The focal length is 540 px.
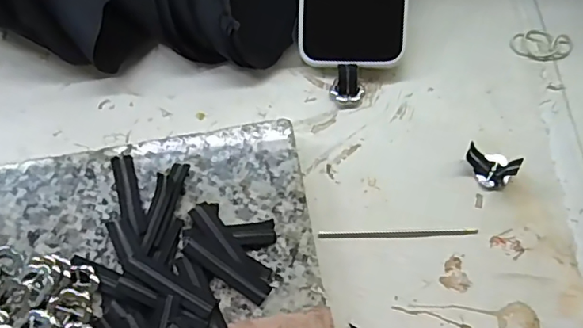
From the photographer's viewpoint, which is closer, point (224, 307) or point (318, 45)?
point (224, 307)

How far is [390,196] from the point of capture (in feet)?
1.207

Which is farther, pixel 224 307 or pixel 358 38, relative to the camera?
pixel 358 38

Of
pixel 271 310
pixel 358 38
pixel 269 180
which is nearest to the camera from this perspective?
pixel 271 310

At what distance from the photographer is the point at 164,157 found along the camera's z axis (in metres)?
0.361

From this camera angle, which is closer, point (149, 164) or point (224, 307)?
point (224, 307)

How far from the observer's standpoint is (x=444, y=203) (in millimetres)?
363

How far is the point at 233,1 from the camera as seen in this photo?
1.310 feet

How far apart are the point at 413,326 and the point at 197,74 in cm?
24.3

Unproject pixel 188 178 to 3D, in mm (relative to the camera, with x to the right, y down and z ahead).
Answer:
(-66, 10, 352)

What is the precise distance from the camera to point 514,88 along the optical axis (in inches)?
15.57

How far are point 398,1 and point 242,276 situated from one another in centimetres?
22.7

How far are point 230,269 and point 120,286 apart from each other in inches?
2.50

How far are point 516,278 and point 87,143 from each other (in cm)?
31.1

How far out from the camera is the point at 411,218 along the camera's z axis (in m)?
0.361

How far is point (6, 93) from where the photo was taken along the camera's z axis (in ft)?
1.378

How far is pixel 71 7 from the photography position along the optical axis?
398 mm

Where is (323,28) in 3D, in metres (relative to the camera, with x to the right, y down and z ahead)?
(0.024, -0.101, 0.405)

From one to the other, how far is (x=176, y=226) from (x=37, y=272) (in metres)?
0.083

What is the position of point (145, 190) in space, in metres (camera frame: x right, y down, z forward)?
(-0.094, 0.017, 0.351)

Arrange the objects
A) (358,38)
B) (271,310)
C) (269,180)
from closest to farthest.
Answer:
(271,310)
(269,180)
(358,38)

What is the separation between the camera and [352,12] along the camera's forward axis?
0.402 m

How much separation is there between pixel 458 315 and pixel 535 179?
4.41 inches
